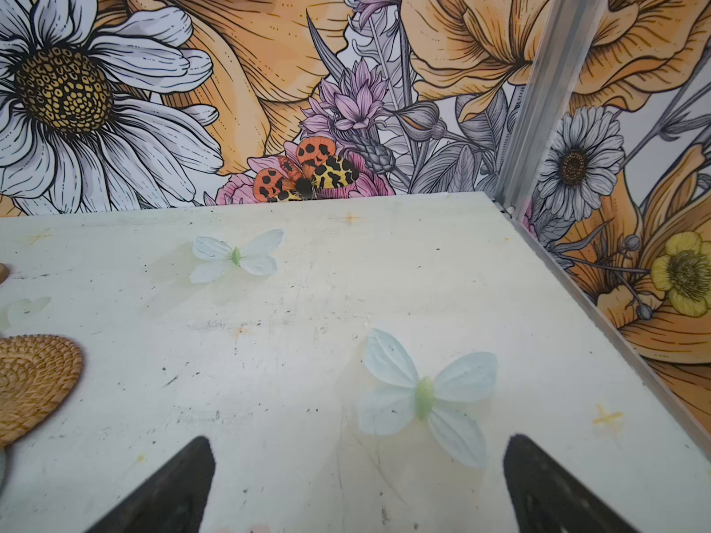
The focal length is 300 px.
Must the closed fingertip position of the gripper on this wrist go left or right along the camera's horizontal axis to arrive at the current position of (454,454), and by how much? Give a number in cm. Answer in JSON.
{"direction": "right", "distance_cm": 6.3}

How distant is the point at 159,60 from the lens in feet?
1.134

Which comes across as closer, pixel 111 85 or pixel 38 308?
pixel 38 308

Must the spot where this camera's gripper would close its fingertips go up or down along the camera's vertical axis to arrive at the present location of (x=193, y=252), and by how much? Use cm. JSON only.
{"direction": "up", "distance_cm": 6.9}

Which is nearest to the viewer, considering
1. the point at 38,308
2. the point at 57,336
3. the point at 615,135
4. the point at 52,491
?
the point at 52,491

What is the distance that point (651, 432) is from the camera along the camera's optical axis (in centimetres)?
19.1

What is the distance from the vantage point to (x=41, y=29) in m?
0.323

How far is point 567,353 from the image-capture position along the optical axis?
23.7 centimetres

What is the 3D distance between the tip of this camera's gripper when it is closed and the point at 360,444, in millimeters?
110

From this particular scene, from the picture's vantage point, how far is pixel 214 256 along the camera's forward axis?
1.099 feet

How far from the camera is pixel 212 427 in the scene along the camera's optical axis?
0.643 ft

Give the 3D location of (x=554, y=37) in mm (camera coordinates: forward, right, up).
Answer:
(350, 227, 243)

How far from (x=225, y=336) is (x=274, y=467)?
0.371 feet

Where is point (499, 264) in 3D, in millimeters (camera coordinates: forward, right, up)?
(319, 155, 0)

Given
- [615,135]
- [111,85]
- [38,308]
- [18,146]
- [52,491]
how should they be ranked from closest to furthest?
[52,491]
[38,308]
[615,135]
[111,85]
[18,146]

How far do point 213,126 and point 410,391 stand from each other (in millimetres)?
377

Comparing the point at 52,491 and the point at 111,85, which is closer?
the point at 52,491

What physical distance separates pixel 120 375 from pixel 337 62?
0.364m

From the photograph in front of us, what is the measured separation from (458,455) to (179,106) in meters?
0.445

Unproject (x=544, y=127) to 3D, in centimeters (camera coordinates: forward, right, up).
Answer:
(39.3, 24.6, 16.7)

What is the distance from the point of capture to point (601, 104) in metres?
0.324

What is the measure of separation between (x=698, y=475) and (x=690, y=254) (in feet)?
0.536

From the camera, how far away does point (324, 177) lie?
444 mm

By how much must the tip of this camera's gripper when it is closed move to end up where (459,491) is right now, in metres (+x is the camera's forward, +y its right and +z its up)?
(0.077, 0.061, -0.068)

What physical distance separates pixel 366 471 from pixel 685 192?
12.97 inches

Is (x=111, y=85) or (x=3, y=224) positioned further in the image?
(x=3, y=224)

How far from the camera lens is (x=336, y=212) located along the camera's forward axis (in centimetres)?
40.2
